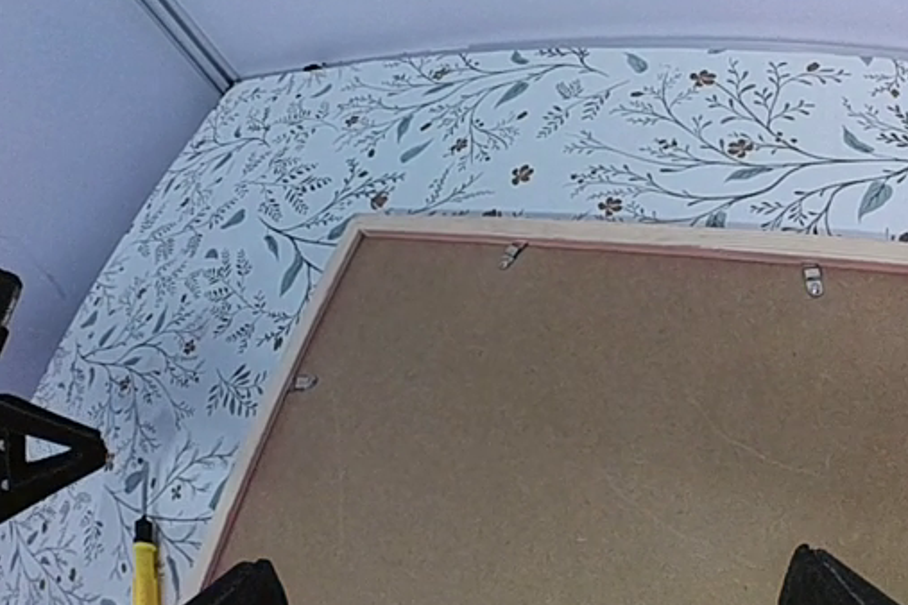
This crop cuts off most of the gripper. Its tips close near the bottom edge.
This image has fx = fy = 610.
* **the small metal clip located at [516, 247] forward distance from tips along the approach axis (inches):** 10.7
* **the yellow-handled screwdriver forward distance from tips along the approach axis (inches):** 5.7
* **pre-approach end effector alignment for the yellow-handled screwdriver (inches):** 10.0 to the left; 9.3 down
